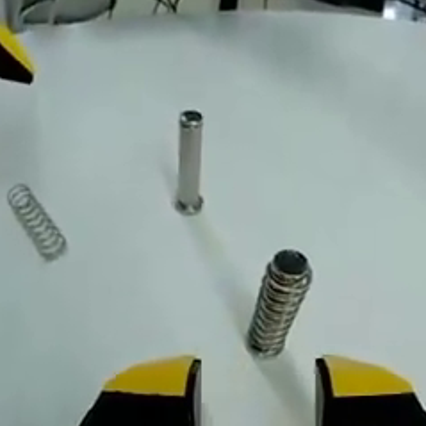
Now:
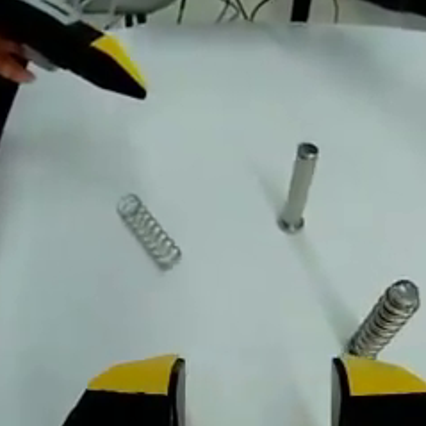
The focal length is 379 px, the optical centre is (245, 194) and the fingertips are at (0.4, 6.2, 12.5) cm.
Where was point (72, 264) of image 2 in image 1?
out of view
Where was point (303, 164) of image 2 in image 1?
[188, 135]
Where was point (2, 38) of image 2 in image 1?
out of view
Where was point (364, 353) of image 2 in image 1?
[269, 342]
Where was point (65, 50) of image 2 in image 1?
out of view
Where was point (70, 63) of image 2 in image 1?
out of view
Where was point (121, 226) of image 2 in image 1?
[12, 218]
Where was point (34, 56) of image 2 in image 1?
out of view
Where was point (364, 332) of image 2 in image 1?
[258, 318]
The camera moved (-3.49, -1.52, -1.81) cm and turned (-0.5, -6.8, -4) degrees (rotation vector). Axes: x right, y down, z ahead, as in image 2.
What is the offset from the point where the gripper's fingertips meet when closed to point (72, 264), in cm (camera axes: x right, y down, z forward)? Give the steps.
Match in image 1: out of view, so can't triangulate
Depth by eye ≈ 19.4 cm
Right of the camera ≈ -9.7 cm
Down from the camera ≈ 3.9 cm
Offset = (right, down, depth) − fingertips = (-9.7, 3.9, 19.4) − (0.4, 6.2, 12.5) = (-10.1, -2.3, 6.9) cm
Would closing now pinch that exact spot? no
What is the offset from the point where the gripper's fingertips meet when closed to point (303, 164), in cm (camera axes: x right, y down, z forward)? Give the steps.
Match in image 1: (188, 135)
Lens distortion: small
With the camera's turn undone = (188, 135) rotated by (0.5, 6.8, 4) degrees = (238, 130)
Disparity in x = 238 − 303 = -65 px
Pixels from centre = 238 − 245 = -7 px
Depth = (focal length × move right − pixels from centre × move ahead) ÷ disparity = (379 × (-3.49) − (-7) × (-1.81)) ÷ (-65) = (-1322.71 − 12.67) ÷ (-65) = -1335.38 ÷ (-65) = 20.5 cm
Right of the camera = (x − centre x) × depth ÷ focal length = (303 − 245) × 20.5 ÷ 379 = 3.1 cm
Down from the camera = (y − centre y) × depth ÷ focal length = (164 − 194) × 20.5 ÷ 379 = -1.6 cm
Offset = (right, down, depth) − fingertips = (3.1, -1.6, 20.5) − (0.4, 6.2, 12.5) = (2.7, -7.8, 8.0) cm
Would closing now pinch that exact spot? no
